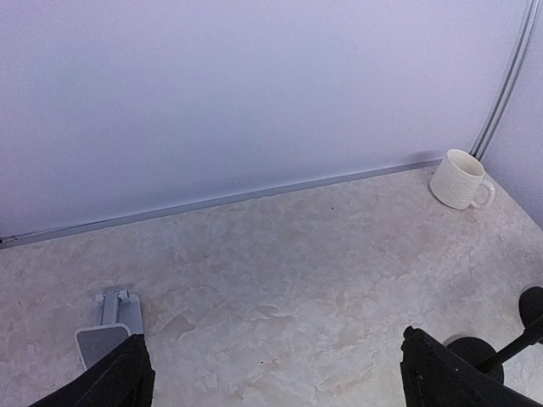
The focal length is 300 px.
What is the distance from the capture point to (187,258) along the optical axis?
408 mm

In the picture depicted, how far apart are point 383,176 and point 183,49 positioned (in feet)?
1.451

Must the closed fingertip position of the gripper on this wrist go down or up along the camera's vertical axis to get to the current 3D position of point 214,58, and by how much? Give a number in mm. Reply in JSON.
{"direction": "up", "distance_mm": 243}

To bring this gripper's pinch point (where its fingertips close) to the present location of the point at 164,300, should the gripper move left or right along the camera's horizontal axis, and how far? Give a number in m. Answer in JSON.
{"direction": "left", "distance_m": 0.141}

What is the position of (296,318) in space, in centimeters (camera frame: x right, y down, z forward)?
(3.0, 14.2, 35.5)

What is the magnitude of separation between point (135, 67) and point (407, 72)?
0.452 metres

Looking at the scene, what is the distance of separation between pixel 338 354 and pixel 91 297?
33.0cm

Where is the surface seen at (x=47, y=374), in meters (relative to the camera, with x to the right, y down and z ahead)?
(-0.277, 0.210, 0.253)

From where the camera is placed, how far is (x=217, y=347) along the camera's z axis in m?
0.320

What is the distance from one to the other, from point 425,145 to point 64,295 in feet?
2.500

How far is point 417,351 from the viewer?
0.265ft

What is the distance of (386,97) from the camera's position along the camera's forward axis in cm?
50.2

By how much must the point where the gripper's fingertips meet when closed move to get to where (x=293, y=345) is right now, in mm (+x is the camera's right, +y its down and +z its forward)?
(24, 117, 234)

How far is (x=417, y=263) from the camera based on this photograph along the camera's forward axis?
0.427 meters

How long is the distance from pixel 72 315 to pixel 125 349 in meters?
0.340

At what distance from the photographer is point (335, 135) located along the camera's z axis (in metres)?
0.525

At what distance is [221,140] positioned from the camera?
452 millimetres

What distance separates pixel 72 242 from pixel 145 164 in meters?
0.176

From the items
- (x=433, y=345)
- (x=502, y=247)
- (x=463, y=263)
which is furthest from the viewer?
(x=502, y=247)

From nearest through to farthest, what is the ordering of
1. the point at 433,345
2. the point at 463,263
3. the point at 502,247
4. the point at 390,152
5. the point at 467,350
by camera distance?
the point at 433,345 < the point at 467,350 < the point at 463,263 < the point at 502,247 < the point at 390,152

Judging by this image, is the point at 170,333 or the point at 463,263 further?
the point at 463,263

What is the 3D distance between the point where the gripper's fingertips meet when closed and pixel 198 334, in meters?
0.271

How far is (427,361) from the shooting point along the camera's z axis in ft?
0.242

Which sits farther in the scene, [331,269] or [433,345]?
[331,269]

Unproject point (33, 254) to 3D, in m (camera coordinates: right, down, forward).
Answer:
(-0.387, 0.082, 0.374)

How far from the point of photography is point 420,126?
0.586m

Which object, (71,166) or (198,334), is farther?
(71,166)
